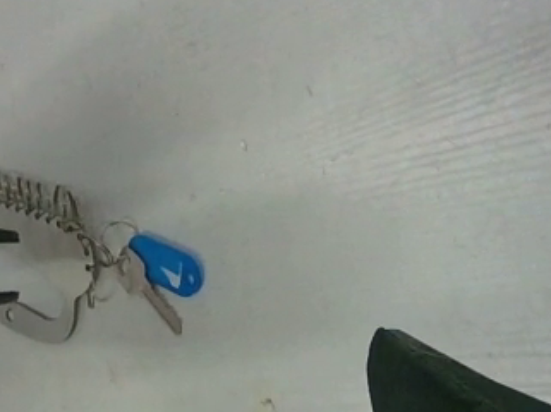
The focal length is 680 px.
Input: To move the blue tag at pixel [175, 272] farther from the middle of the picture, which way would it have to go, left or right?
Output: left
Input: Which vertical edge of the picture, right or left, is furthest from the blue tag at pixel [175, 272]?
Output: right
